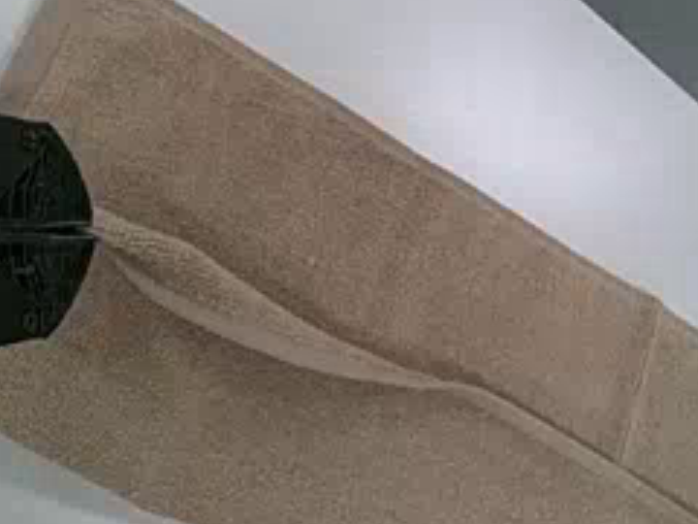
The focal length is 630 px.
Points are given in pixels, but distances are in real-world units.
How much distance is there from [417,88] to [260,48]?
9.3 centimetres

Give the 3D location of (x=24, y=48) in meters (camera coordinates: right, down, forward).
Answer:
(-0.136, -0.090, 0.250)

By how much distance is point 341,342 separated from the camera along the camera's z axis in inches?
12.25

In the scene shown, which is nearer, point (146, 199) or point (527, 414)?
point (146, 199)

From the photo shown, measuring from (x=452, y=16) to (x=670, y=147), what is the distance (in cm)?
19.7

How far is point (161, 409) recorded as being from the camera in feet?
0.895

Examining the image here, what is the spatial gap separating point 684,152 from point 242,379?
359 mm

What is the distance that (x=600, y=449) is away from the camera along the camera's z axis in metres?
0.399

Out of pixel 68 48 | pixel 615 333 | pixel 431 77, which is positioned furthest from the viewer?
pixel 615 333

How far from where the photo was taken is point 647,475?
41.7 centimetres

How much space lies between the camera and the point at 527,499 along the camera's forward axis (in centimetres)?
37.1

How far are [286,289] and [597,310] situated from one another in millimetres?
212

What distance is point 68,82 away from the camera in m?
0.258

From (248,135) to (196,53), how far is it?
0.045 metres

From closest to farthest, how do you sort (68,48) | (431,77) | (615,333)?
(68,48) < (431,77) < (615,333)

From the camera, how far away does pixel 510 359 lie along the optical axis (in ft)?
1.210

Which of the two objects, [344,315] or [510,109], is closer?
[344,315]

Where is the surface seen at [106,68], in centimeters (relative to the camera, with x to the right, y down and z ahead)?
(-10.7, -8.5, 26.6)

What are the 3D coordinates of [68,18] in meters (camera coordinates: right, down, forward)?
(-0.122, -0.105, 0.259)

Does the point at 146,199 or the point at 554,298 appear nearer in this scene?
the point at 146,199

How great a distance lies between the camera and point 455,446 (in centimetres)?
34.8

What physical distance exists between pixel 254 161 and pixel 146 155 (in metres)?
0.051

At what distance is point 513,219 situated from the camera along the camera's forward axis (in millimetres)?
376
